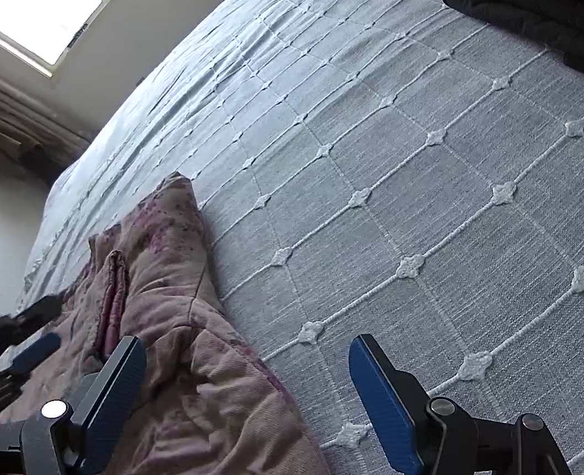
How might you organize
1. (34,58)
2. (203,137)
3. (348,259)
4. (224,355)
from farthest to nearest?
(34,58) > (203,137) > (348,259) > (224,355)

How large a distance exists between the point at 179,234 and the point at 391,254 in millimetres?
178

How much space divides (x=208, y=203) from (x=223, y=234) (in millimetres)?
65

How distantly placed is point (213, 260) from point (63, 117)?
232.4 cm

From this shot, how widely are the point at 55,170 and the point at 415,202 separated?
242.7 centimetres

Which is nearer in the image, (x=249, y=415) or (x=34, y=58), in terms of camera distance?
(x=249, y=415)

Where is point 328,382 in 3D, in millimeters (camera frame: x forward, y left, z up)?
(179, -22, -81)

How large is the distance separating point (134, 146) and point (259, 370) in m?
0.69

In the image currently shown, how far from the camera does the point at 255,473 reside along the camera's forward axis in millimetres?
139

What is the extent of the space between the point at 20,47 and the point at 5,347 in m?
2.54

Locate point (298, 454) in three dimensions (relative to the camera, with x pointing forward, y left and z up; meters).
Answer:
(0.135, -0.006, -0.099)

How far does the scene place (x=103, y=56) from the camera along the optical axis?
5.796ft

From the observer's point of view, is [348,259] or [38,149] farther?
[38,149]

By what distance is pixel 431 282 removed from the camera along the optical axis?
0.17 meters

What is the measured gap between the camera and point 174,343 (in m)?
0.21

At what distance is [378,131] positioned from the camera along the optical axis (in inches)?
9.99

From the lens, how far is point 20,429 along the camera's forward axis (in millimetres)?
56

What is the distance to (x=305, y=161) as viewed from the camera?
0.29 meters

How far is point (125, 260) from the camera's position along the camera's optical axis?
0.31 meters

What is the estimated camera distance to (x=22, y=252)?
5.119ft

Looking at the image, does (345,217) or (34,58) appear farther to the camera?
(34,58)

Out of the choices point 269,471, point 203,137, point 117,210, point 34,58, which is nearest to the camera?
point 269,471

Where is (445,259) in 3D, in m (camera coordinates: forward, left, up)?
(0.175, -0.085, -0.011)
